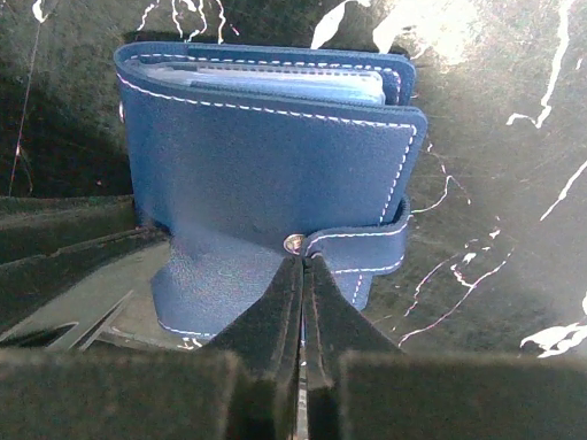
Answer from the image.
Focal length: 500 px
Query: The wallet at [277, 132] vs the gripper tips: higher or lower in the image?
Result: Higher.
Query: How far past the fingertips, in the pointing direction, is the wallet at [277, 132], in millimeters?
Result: Approximately 9 millimeters.
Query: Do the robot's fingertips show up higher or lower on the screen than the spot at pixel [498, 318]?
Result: Higher.
